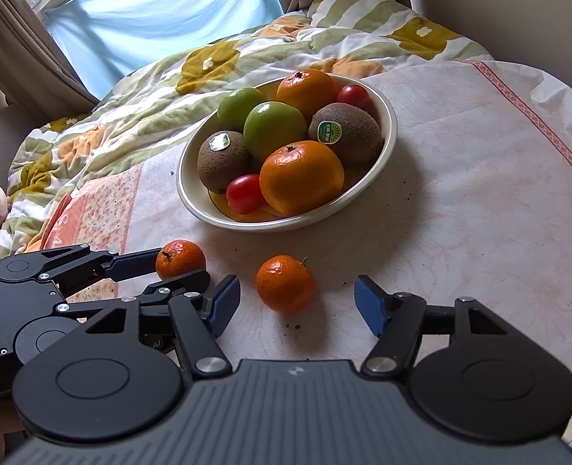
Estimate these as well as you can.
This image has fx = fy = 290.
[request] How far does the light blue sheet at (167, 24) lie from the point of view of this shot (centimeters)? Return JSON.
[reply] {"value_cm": 109.7}
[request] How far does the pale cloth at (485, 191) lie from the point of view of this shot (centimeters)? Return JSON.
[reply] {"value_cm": 18.8}
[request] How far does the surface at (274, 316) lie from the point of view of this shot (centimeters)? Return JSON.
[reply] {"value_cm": 19.2}
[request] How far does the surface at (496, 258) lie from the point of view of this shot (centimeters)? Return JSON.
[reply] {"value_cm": 16.1}
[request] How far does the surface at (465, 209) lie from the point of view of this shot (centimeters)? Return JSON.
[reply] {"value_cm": 18.8}
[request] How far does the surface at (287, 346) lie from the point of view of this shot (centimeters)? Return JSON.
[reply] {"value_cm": 17.9}
